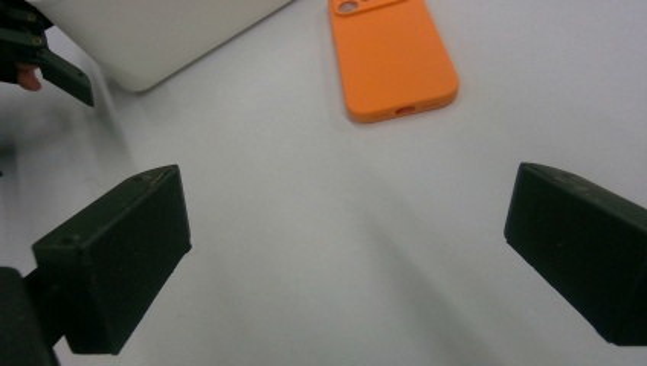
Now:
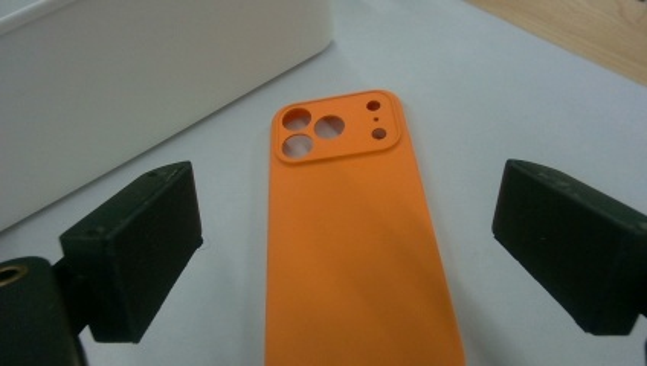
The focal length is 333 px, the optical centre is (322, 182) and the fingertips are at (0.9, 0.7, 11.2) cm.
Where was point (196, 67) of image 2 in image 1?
out of view
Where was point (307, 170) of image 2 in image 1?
[358, 18]
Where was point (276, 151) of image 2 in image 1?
[335, 10]
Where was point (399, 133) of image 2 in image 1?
out of view
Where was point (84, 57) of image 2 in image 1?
out of view
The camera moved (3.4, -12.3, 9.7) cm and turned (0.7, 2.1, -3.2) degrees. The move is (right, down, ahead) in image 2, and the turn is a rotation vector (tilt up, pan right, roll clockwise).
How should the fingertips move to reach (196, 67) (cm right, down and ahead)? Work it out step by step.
In image 1: out of view, so can't triangulate
Estimated depth ≈ 18.6 cm
Right of the camera = (x - centre x) * depth / focal length = (196 - 322) * 18.6 / 333 = -7.0 cm
Down from the camera = (y - centre y) * depth / focal length = (67 - 182) * 18.6 / 333 = -6.4 cm
From the fingertips = (right, down, depth) - fingertips = (-7.0, -6.4, 18.6) - (0.9, 0.7, 11.2) = (-7.9, -7.1, 7.4) cm
Between the fingers? no
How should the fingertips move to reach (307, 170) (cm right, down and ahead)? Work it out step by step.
In image 1: (358, 18)
Lens distortion: small
Corrected for the turn = (358, 18) rotated by (-0.7, -2.1, 3.2) degrees = (354, 26)
Disparity in y = 26 - 170 = -144 px
Pixels from centre = 26 - 182 = -156 px
Depth = (focal length * move down - pixels from centre * move ahead) / disparity = (333 * (-12.3) - (-156) * 9.7) / (-144) = (-4095.9 - (-1513.2)) / (-144) = -2582.7 / (-144) = 17.9 cm
Right of the camera = (x - centre x) * depth / focal length = (307 - 322) * 17.9 / 333 = -0.8 cm
Down from the camera = (y - centre y) * depth / focal length = (170 - 182) * 17.9 / 333 = -0.6 cm
From the fingertips = (right, down, depth) - fingertips = (-0.8, -0.6, 17.9) - (0.9, 0.7, 11.2) = (-1.7, -1.3, 6.7) cm
Between the fingers? no
